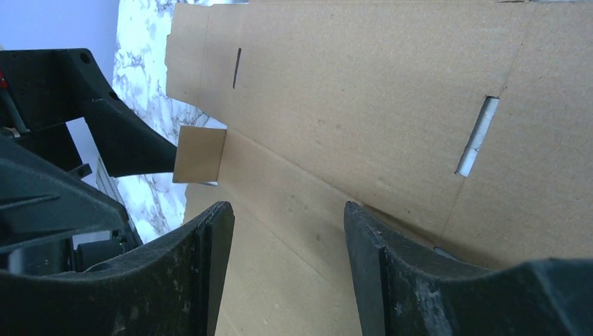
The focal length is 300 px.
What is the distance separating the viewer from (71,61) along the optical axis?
0.213m

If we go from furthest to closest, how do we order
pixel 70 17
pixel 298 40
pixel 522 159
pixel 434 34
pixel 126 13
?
pixel 70 17 > pixel 126 13 > pixel 298 40 > pixel 434 34 > pixel 522 159

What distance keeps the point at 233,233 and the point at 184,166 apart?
65 millimetres

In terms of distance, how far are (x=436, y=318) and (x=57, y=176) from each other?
0.590 feet

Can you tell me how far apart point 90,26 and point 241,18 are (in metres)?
0.466

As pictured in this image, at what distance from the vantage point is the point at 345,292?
0.157 m

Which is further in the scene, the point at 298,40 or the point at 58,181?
the point at 298,40

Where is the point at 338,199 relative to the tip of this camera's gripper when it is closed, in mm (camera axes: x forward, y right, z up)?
(11, 26, 3)

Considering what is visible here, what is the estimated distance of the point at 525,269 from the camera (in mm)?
34

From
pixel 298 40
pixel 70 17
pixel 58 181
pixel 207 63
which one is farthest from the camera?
pixel 70 17

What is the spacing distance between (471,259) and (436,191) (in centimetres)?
2.8

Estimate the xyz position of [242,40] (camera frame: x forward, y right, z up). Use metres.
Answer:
(0.228, -0.042, 0.097)

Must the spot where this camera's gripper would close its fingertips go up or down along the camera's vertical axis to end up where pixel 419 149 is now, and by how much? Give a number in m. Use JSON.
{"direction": "up", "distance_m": 0.028}

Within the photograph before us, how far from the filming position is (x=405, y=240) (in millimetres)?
94

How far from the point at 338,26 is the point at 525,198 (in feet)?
0.384

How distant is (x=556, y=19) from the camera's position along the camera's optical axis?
95mm

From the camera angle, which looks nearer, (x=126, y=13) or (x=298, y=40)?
(x=298, y=40)

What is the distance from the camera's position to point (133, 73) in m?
0.445

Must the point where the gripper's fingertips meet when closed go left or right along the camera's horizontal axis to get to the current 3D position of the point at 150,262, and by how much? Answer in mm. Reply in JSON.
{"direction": "left", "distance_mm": 32}

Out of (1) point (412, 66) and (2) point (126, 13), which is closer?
(1) point (412, 66)

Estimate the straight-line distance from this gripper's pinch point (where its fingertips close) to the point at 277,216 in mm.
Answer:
50

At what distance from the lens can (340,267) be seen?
0.160 m

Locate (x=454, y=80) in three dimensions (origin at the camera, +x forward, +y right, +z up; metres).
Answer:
(0.117, 0.061, 0.035)

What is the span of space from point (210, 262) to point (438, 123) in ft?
0.339

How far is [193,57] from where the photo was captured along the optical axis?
0.950 ft

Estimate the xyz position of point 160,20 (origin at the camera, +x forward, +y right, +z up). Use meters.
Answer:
(0.359, -0.165, 0.178)

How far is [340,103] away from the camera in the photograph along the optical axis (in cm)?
15.9
